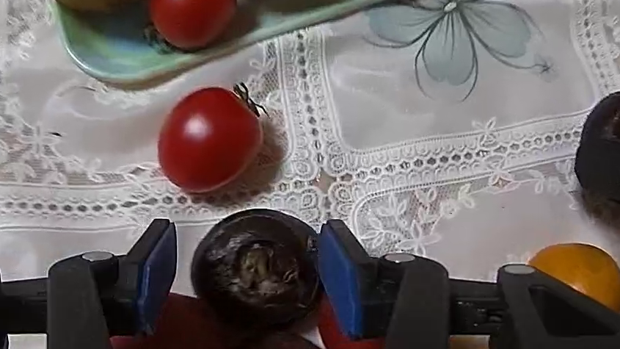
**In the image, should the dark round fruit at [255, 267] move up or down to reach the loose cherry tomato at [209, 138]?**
up

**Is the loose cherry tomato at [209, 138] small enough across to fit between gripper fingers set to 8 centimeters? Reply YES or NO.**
YES

